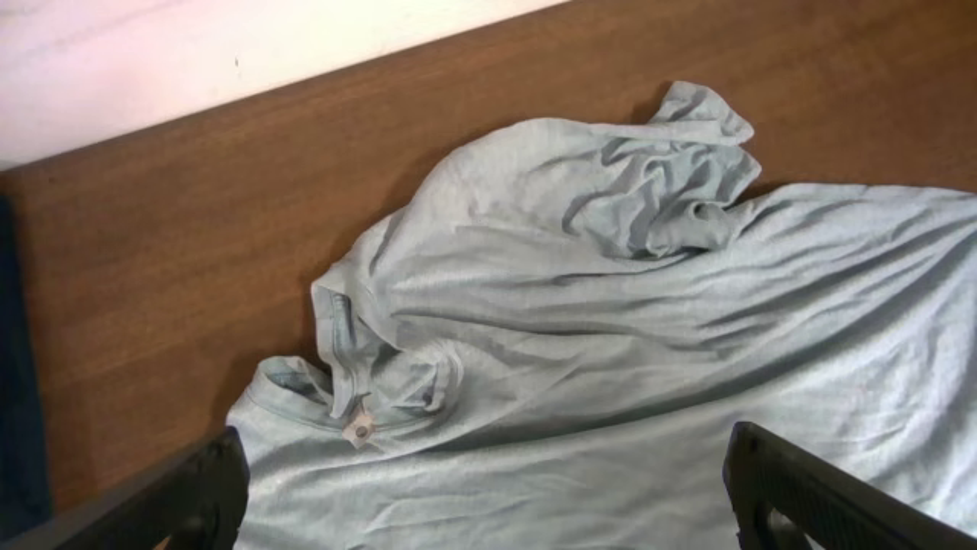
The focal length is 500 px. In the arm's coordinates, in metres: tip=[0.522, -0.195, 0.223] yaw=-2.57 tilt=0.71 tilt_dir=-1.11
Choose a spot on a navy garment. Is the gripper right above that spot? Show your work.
Navy garment: pixel (25, 494)
Spot straight below the gripper: (455, 415)
Error right in the image: about -0.234 m
Error up in the image: about -0.042 m
Image right, in the arm's axes = (cos(yaw), sin(yaw)) = (cos(-2.57), sin(-2.57)) = (-0.841, -0.541)
Image up, in the arm's axes = (-sin(yaw), cos(yaw)) = (0.541, -0.841)
Move = error right * image right + error up * image up = -0.234 * (-0.841, -0.541) + (-0.042) * (0.541, -0.841) = (0.174, 0.162) m
Goal = tip + move = (0.522, -0.195) + (0.174, 0.162) = (0.696, -0.033) m
Length of the move = sqrt(0.174^2 + 0.162^2) = 0.238 m
Lined up (within 0.02 m)? 0.238 >= 0.02, so no
